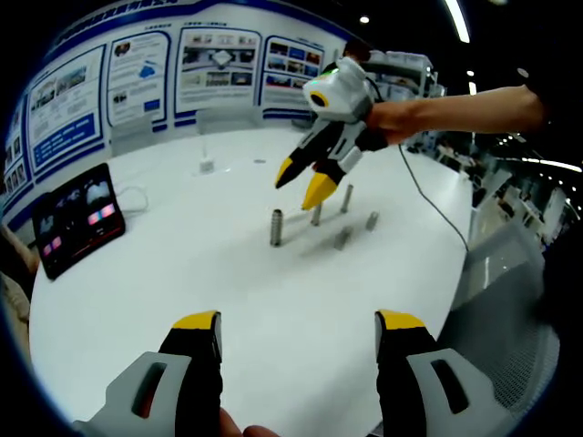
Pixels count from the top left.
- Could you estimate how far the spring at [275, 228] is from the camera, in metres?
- Around 0.260 m
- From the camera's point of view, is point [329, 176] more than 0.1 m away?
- Yep
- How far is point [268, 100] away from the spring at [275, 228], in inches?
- Around 92.6 in
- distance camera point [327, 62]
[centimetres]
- Around 208.2 cm
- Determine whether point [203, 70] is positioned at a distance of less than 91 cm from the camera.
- Nope
